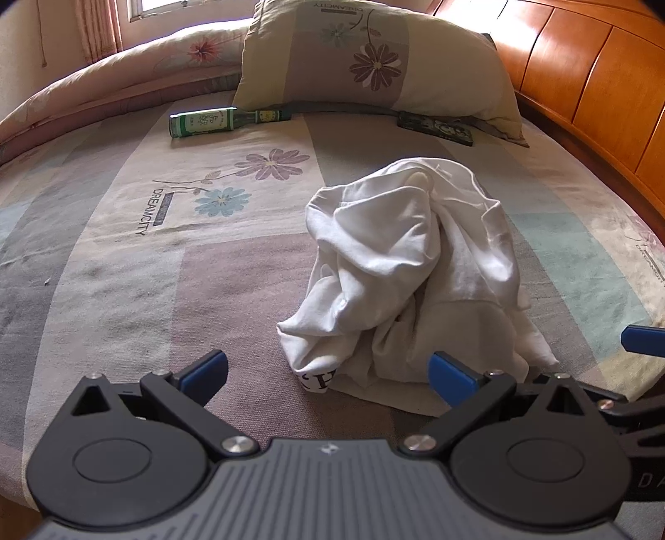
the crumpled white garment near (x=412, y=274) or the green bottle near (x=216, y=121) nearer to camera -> The crumpled white garment is closer.
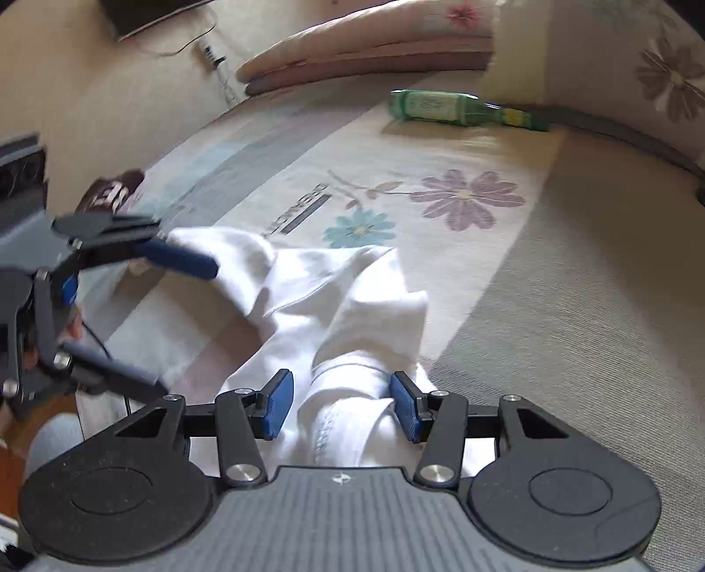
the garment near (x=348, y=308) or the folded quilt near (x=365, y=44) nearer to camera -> The garment is closer.
